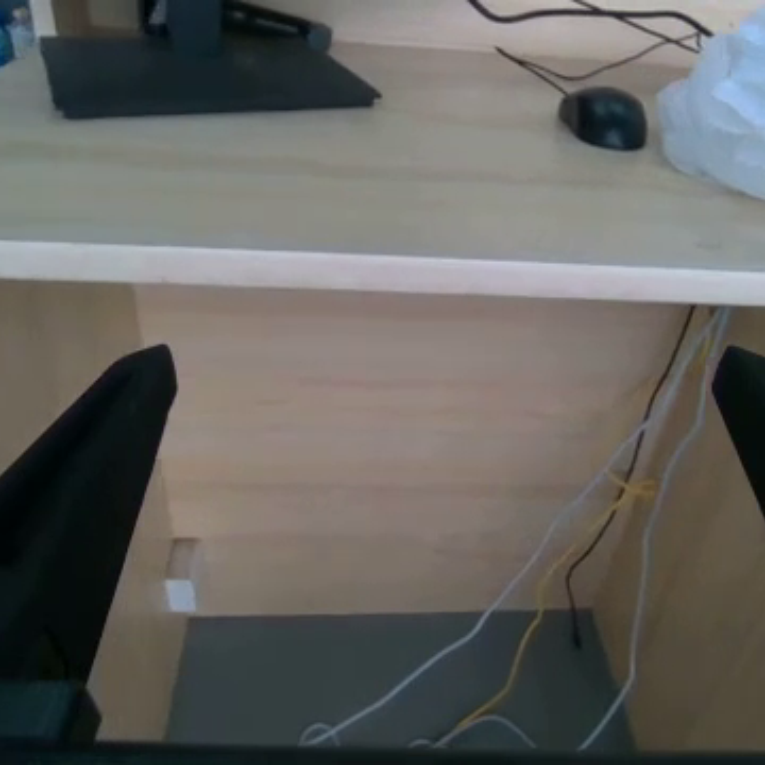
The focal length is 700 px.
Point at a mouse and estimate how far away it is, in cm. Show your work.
Position in the image: (600, 109)
Opposite edges: (562, 119), (644, 119)
Span in the image = 644 − 562 = 82 px
Real span ≈ 5.9 cm
Depth = focal length × real span ÷ span in the image = 700 × 5.9 ÷ 82 = 50.4 cm
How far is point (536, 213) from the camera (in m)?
0.39
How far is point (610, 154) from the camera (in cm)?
48.1
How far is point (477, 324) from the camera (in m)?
0.89
